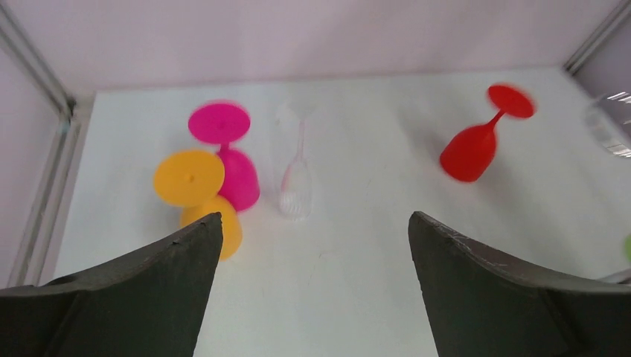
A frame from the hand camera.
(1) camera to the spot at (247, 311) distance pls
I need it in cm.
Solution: 43.1
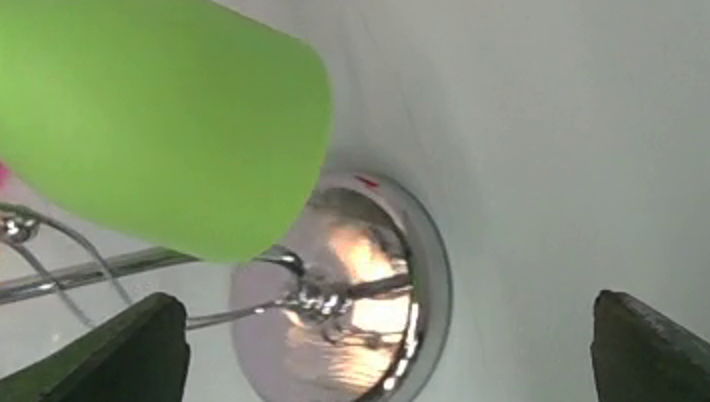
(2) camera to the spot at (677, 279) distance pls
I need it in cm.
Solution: 37.8
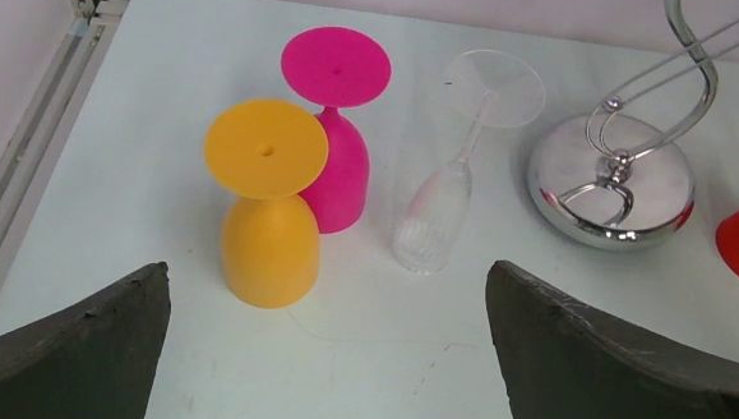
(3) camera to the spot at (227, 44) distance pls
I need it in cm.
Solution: 59.5
